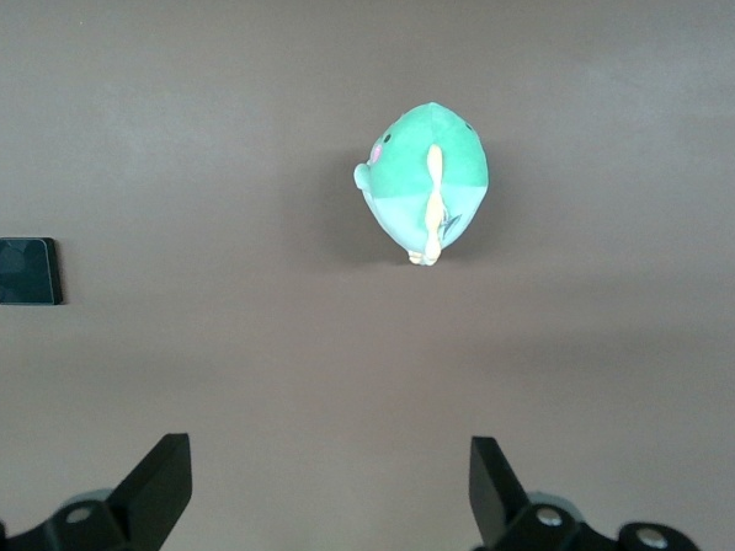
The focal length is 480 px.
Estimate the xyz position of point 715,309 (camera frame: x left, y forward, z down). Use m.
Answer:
(-0.426, 0.578, 0.041)

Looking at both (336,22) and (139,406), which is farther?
(139,406)

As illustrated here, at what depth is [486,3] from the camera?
1.709ft

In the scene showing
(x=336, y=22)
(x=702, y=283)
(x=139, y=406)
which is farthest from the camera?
(x=139, y=406)

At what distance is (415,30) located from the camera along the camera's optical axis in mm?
528

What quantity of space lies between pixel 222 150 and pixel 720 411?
701 mm

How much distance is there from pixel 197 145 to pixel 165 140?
0.039 m

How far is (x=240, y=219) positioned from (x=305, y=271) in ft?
0.329

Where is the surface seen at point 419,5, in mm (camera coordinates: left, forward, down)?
(-57, 523, -299)

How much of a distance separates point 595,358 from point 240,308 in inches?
17.65

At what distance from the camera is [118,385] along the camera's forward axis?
62.2cm

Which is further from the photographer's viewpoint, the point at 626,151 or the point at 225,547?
the point at 225,547

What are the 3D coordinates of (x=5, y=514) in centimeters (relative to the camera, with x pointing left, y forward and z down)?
(50.9, 66.4, 33.7)

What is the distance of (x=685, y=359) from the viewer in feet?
1.939

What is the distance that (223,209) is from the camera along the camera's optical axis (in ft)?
1.880

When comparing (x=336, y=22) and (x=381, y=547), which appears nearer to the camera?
(x=336, y=22)

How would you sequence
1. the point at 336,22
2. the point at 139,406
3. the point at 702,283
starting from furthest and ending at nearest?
the point at 139,406
the point at 702,283
the point at 336,22

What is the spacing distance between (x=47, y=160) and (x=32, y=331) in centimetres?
22.1

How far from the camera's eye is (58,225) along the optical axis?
1.912ft

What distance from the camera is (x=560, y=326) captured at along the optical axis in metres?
0.588

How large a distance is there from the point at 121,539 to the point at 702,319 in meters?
0.665

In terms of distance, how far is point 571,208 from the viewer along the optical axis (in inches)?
22.06

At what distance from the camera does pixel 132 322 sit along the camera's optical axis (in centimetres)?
60.4
